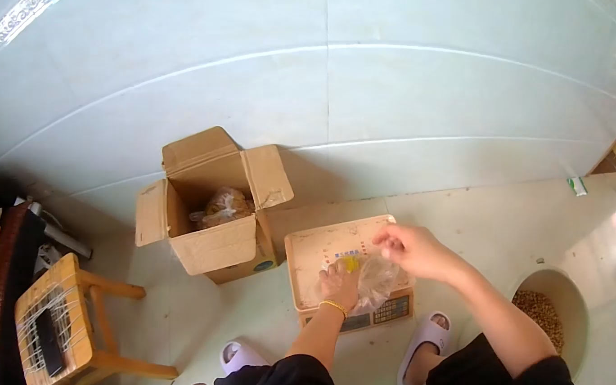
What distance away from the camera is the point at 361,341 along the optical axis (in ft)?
2.296

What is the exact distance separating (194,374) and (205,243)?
43.3 cm

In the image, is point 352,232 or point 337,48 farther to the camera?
point 352,232

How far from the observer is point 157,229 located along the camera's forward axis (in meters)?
0.593

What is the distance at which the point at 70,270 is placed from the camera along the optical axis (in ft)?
1.582

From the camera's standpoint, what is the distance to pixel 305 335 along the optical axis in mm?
381

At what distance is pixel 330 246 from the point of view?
2.521 ft

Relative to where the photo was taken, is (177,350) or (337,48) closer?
(337,48)

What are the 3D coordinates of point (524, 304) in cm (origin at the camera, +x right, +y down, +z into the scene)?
(60.0, 29.5, 54.9)

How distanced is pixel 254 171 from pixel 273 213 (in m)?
0.325

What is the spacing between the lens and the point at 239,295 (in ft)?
2.686

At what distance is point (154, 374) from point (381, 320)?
673 mm

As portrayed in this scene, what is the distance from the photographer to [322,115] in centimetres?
66.6

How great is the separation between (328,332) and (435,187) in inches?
30.41

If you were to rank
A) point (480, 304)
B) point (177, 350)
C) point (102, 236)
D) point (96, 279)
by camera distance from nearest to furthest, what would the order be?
1. point (480, 304)
2. point (96, 279)
3. point (177, 350)
4. point (102, 236)

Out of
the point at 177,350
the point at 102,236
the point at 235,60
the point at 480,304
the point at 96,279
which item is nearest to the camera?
the point at 480,304

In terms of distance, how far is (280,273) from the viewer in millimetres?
838

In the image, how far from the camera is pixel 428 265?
0.328 metres

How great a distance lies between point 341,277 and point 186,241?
355mm

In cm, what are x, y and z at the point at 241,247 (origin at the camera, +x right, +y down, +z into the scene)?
(-14.6, 11.8, 58.7)

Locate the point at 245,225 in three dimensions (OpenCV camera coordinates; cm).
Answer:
(-13.8, 7.1, 59.8)

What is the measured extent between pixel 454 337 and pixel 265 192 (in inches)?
26.94
